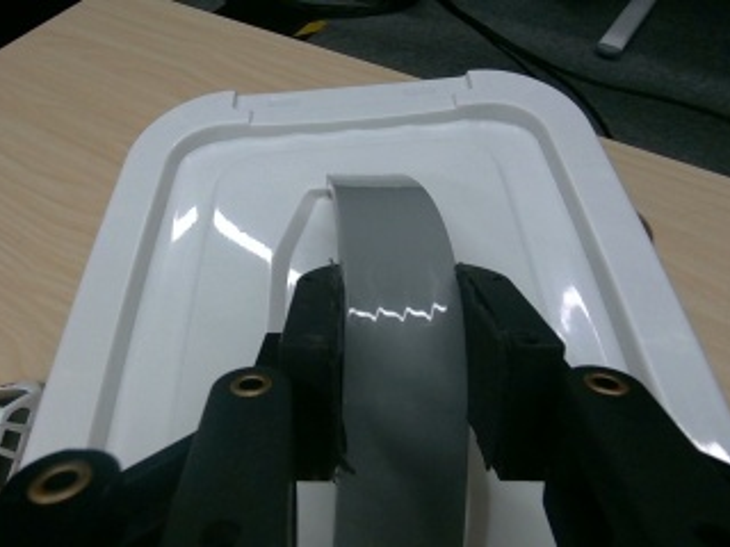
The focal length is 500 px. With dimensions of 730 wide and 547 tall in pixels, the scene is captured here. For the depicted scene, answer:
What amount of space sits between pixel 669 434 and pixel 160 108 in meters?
0.42

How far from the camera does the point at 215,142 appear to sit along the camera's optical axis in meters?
0.24

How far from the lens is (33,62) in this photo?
0.44 m

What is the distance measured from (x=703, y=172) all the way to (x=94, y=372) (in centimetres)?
39.0

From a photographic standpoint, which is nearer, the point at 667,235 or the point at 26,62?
the point at 667,235

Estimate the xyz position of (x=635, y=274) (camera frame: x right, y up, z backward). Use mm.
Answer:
(100, 0, -185)

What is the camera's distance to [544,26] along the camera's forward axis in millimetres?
1572

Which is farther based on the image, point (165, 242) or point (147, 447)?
point (165, 242)

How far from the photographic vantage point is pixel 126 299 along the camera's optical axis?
0.19 m

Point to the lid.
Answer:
(192, 217)

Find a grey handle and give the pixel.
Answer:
(391, 286)

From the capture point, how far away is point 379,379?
0.09 metres

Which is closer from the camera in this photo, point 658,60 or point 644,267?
point 644,267

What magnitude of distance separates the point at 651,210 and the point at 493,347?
1.002 feet

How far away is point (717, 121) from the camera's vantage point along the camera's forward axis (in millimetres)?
1304

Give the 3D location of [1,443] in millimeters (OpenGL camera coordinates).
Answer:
(-166, -78, -220)

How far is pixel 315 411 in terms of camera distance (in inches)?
3.01

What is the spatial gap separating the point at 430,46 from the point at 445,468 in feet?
5.32

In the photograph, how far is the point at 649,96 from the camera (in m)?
1.37
